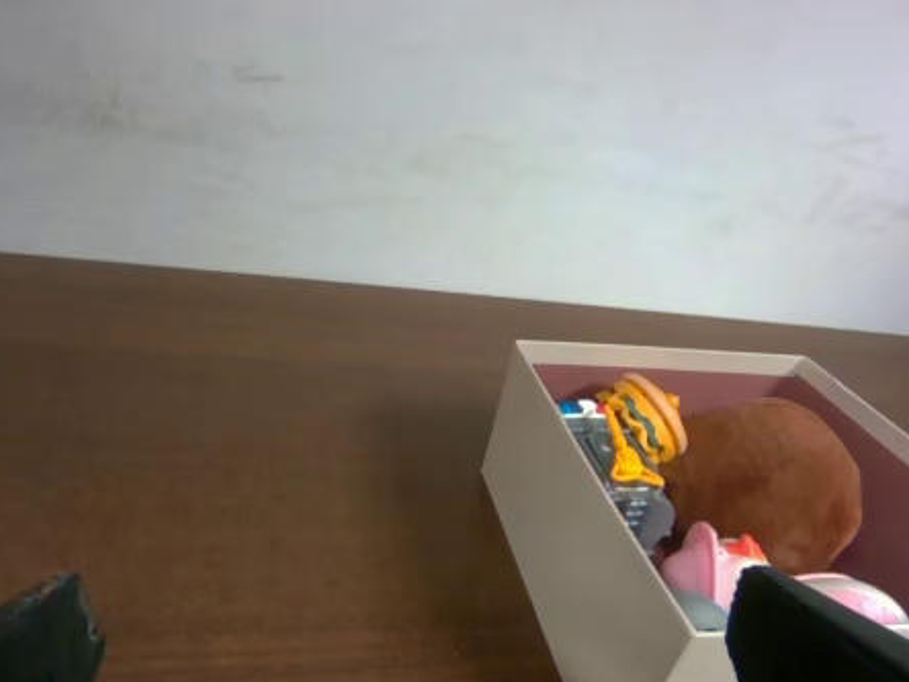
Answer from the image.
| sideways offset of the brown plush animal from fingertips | 175 mm right |
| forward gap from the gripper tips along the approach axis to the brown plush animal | 206 mm |
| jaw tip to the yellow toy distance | 275 mm |
